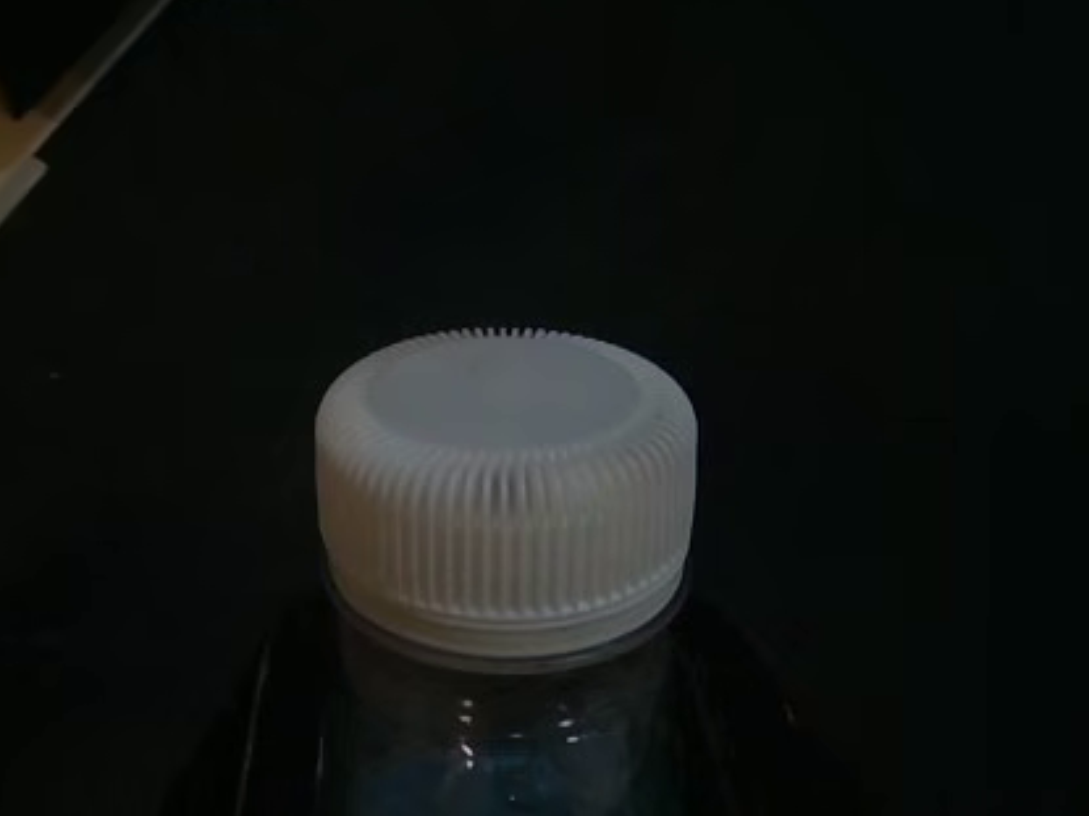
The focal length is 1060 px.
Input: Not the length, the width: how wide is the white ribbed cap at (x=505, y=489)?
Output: 3 cm
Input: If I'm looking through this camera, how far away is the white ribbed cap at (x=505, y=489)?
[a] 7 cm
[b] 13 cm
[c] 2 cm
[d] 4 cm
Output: a
